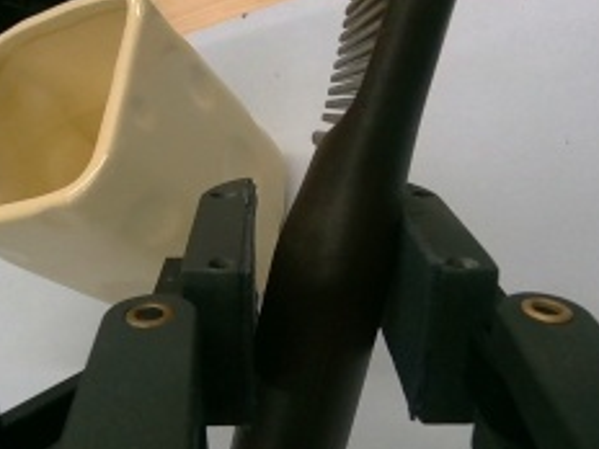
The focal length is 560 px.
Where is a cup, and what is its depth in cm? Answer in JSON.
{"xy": [104, 130], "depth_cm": 15.7}
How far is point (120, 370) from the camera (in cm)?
6.4
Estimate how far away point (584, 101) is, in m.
0.213
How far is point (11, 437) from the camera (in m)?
0.067
